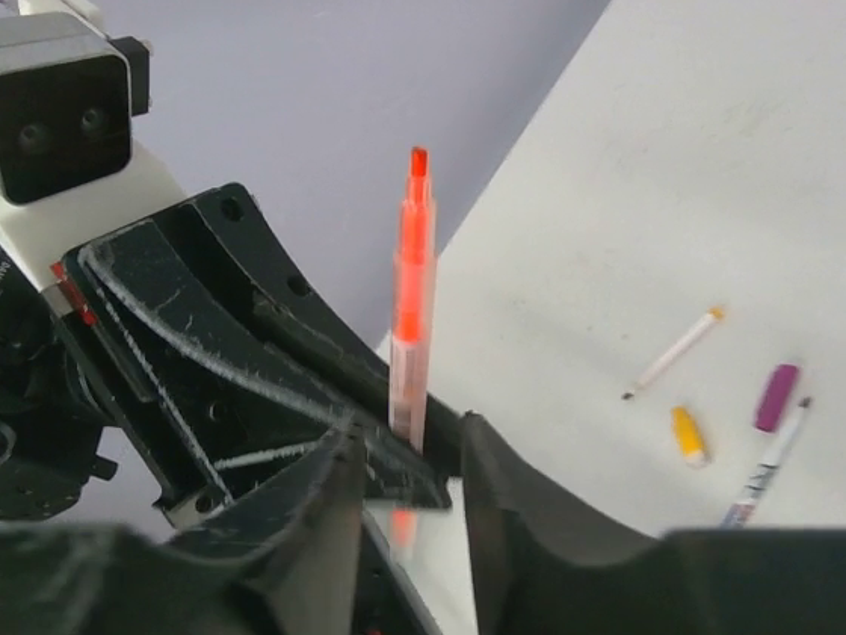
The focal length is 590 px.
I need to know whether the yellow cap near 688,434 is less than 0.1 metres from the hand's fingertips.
nope
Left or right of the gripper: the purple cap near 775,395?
Right, that's it.
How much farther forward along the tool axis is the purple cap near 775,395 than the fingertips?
Something like 12.2 centimetres.
